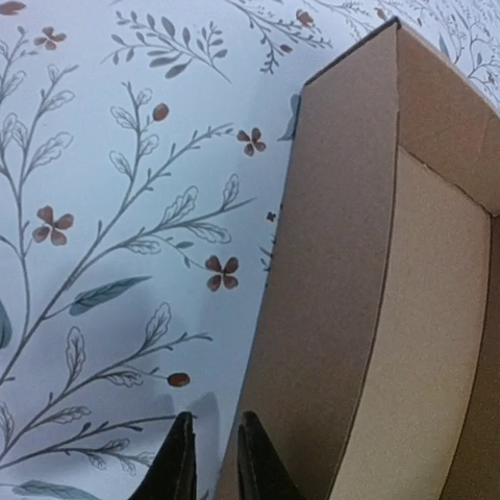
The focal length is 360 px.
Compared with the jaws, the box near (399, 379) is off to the right.
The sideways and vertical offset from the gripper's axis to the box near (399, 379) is 9.1 centimetres right and 3.9 centimetres down.
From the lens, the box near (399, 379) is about 15.3 centimetres away.
